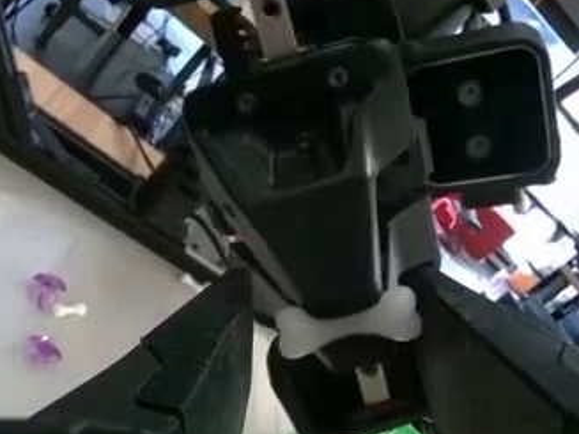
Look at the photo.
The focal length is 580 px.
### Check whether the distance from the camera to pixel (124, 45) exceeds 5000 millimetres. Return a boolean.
False

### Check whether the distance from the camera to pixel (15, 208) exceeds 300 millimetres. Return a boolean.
True

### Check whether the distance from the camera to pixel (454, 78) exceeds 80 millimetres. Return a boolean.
True

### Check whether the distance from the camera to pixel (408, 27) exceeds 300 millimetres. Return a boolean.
False

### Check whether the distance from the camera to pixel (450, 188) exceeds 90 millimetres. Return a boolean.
True

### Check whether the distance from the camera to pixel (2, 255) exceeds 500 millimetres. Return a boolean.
False

